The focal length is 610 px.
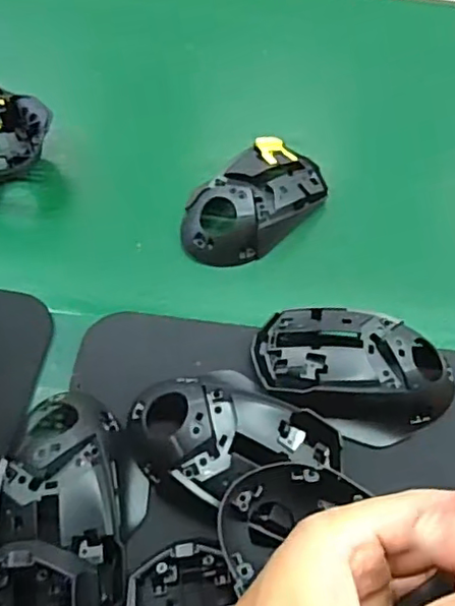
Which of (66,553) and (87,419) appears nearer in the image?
(66,553)

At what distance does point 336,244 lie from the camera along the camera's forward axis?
3.060 ft

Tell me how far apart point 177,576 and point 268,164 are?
269 millimetres

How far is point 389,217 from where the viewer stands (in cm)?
88.2

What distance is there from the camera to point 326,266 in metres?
0.952

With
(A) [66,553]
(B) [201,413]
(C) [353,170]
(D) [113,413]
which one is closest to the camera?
(A) [66,553]

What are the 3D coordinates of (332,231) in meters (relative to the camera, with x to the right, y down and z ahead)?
(0.161, -0.110, 0.926)

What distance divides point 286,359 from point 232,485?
0.080 meters

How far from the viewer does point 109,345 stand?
375mm

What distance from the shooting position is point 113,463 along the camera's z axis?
318 mm

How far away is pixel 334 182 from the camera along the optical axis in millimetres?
885

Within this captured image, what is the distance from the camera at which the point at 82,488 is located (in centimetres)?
30.5

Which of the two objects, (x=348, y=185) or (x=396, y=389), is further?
(x=348, y=185)

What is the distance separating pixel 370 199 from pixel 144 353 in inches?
23.57

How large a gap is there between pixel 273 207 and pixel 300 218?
0.031 m

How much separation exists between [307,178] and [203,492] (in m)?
0.234

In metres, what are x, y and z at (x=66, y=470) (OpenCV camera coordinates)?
(-0.079, 0.082, 0.313)

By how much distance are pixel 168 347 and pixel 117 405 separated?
4.5cm

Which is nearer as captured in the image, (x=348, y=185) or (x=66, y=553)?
(x=66, y=553)

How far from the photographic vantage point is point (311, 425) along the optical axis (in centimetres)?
33.3

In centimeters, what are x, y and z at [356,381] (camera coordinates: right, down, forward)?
(7.1, 4.3, 33.4)

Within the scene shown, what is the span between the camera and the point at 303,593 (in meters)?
0.191

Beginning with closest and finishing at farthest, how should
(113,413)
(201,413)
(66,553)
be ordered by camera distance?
(66,553) → (201,413) → (113,413)
